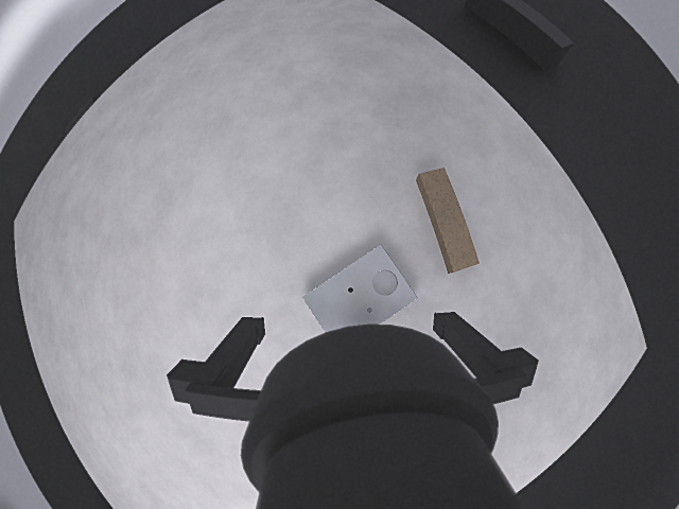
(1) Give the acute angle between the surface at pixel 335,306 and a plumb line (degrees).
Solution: 90
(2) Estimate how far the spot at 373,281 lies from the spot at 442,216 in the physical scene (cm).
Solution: 9
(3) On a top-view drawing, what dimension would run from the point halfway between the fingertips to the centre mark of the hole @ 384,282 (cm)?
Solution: 4
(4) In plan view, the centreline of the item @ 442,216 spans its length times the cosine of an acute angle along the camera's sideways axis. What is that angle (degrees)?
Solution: 74
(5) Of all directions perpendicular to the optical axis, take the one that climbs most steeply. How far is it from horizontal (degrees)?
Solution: 9
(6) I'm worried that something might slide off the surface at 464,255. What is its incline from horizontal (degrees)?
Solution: 0
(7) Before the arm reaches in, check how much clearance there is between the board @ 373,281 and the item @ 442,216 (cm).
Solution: 4
